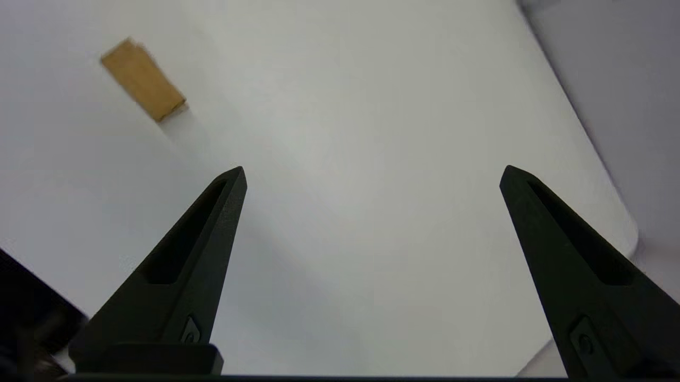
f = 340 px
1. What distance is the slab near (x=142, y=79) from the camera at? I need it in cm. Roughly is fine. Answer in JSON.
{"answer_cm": 28}
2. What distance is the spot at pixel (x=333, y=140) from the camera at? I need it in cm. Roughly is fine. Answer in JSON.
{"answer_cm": 38}
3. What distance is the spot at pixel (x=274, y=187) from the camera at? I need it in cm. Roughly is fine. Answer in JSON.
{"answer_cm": 37}
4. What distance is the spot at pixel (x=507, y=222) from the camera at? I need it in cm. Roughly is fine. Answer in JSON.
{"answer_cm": 46}
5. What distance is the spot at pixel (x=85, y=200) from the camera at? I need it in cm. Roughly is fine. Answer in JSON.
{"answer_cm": 32}
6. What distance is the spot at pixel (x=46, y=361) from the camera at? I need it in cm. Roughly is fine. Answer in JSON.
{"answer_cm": 32}
